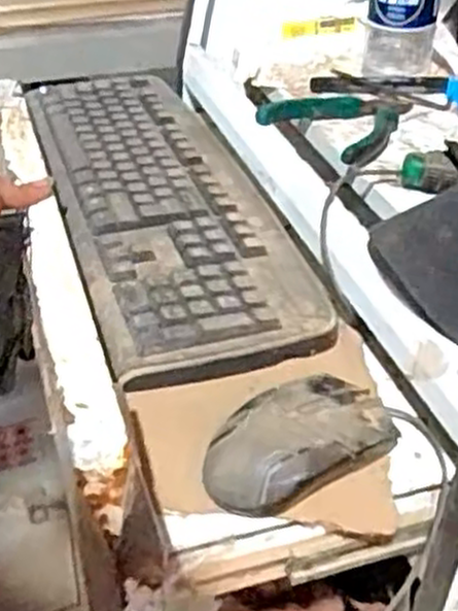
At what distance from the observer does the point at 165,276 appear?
552 millimetres

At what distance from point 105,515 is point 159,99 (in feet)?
1.682

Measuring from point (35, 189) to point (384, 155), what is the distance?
28.0 centimetres

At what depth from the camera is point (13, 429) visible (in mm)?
1179

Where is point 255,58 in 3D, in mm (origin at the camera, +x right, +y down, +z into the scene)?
(28, -261, 816)

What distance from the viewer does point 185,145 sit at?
0.708 meters

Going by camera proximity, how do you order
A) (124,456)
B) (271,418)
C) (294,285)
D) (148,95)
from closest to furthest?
(124,456)
(271,418)
(294,285)
(148,95)

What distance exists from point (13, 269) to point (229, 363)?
164 mm

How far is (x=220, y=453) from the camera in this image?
0.428 m

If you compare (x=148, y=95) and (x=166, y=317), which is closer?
(x=166, y=317)

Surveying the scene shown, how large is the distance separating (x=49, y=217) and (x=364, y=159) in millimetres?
250

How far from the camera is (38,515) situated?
1.296 m

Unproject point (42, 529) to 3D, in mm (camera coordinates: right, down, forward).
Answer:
(-309, 365, 1316)

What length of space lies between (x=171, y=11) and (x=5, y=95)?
1.039 m

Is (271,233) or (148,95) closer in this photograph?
(271,233)

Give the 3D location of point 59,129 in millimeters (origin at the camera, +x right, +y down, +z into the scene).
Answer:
(-163, -169, 734)

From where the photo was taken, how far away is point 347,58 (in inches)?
30.38

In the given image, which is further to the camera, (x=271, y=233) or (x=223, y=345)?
(x=271, y=233)

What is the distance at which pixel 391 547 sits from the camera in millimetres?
468

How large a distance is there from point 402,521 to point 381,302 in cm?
12.5

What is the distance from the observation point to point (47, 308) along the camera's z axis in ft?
1.583

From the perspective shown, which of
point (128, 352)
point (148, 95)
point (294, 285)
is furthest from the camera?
point (148, 95)

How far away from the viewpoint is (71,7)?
5.603 feet
